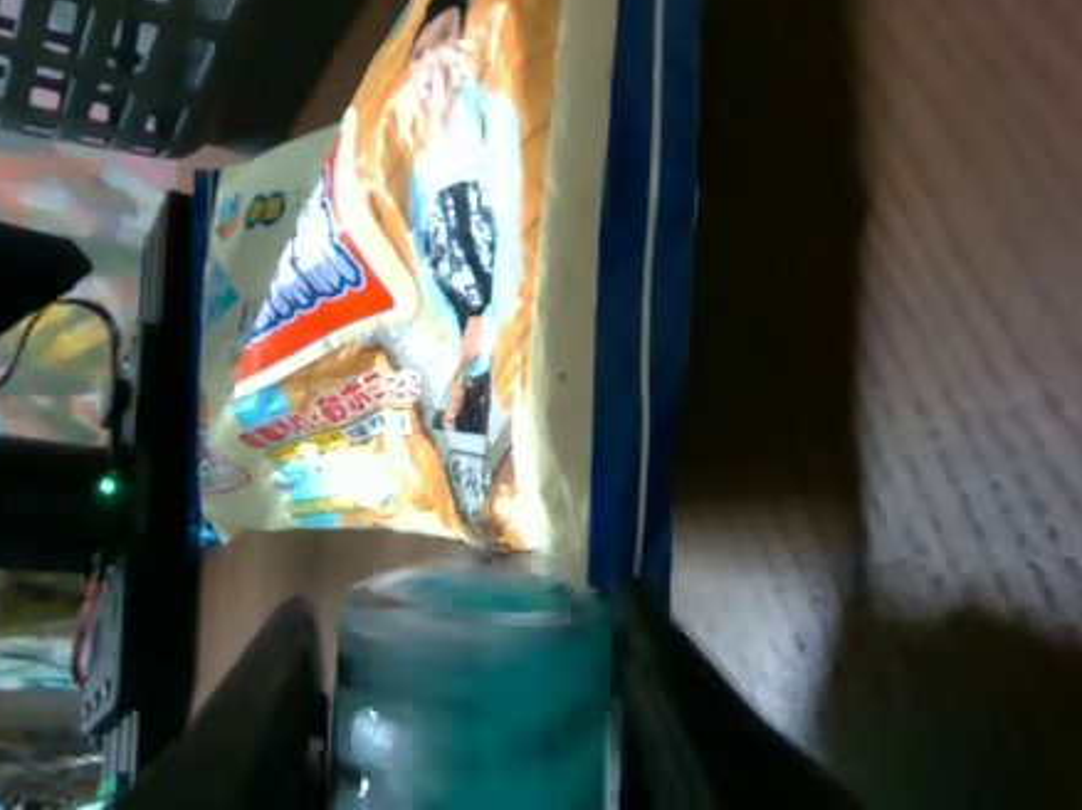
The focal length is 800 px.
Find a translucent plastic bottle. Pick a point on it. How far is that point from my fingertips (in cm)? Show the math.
Where the fingertips would meet: at (443, 656), depth ≈ 9.5 cm
Translucent plastic bottle: at (470, 719), depth ≈ 7.2 cm
Ahead = object depth − fingertip depth = 7.2 − 9.5 = -2.3 cm
Right of the fingertips ≈ 0.3 cm
Down from the fingertips ≈ -0.3 cm
Total distance = √(ahead² + right² + down²) = √((-2.3)² + 0.3² + (-0.3)²) = 2.3 cm
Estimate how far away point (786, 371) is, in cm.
12.2
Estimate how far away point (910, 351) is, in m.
0.11
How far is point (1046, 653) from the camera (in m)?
0.09
